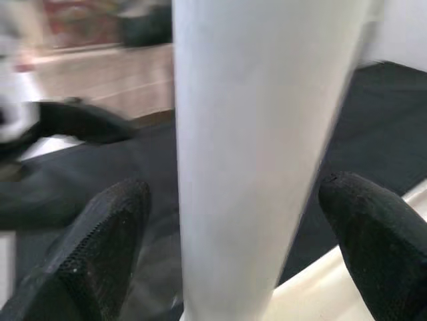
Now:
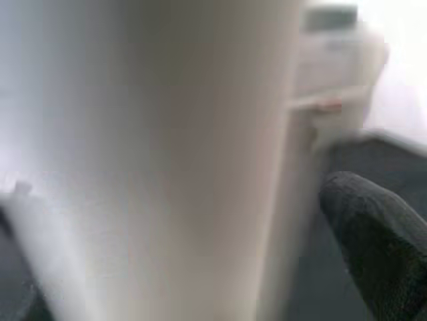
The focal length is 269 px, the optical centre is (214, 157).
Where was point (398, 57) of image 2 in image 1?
out of view
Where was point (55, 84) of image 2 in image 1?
out of view
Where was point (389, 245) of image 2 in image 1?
on the gripper
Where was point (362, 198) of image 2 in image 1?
on the gripper
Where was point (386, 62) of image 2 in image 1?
out of view
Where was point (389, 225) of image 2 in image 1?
on the gripper
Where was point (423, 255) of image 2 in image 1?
on the gripper
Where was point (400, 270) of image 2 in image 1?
on the gripper
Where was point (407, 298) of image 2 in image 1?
on the gripper
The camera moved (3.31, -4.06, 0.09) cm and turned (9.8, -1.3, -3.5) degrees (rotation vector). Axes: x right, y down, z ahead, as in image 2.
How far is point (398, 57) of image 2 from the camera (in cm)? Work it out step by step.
Same point in image 1: out of view, so can't triangulate
Depth by eye ≈ 55.4 cm
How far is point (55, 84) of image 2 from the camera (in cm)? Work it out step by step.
Same point in image 1: out of view, so can't triangulate
Depth by eye ≈ 7.5 cm
